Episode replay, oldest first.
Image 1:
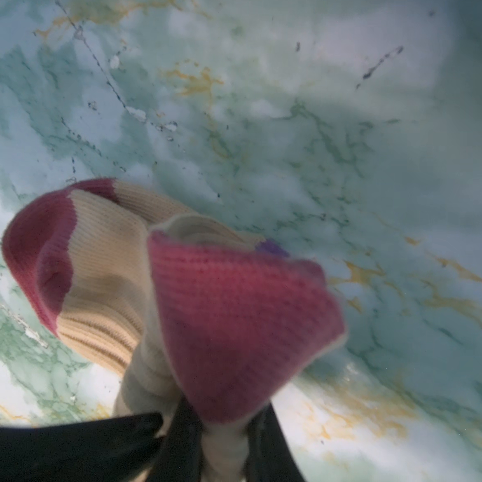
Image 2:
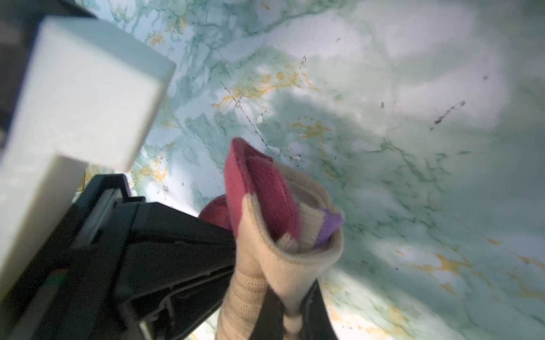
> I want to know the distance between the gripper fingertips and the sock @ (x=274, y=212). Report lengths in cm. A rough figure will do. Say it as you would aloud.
four centimetres
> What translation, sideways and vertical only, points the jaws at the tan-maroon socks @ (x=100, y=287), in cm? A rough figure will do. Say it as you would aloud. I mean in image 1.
left by five centimetres / up by one centimetre
